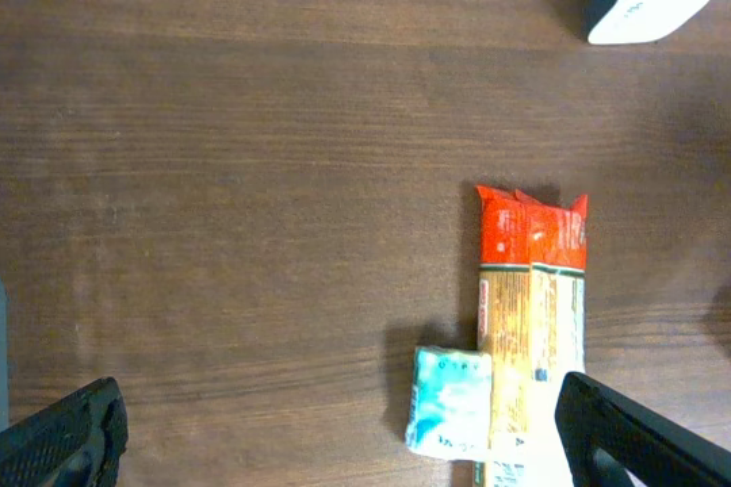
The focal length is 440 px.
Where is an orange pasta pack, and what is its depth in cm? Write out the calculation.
Location: (534, 232)
Endpoints: (478, 336), (582, 337)
Size in the image = sqrt((582 - 478)**2 + (337 - 336)**2) = 104 px
True size ~ 7.7 cm
Distance = focal length * true size / size in the image = 440 * 7.7 / 104 = 32.6 cm
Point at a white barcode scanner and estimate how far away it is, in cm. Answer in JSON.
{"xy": [623, 20], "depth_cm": 37.0}
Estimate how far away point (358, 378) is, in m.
0.332
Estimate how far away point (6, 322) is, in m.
0.291
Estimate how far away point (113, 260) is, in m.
0.310
